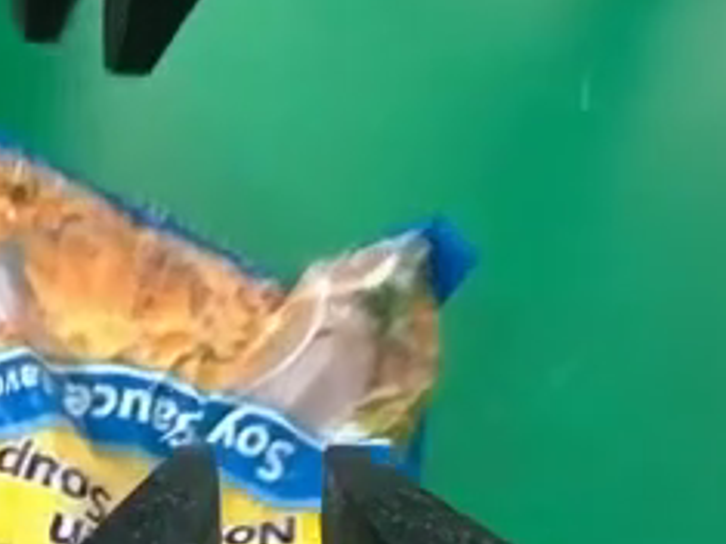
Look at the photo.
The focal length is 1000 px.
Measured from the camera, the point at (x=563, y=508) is 25.4 cm away.
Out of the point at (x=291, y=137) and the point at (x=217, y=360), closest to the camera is the point at (x=217, y=360).
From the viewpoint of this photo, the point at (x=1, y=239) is 21.4 cm away.
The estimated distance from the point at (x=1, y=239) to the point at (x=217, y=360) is 5.5 cm.
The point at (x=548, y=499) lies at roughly 25.5 cm from the camera.
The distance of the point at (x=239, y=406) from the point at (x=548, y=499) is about 8.7 cm.
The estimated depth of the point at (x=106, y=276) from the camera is 21.9 cm.
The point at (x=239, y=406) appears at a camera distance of 21.2 cm.
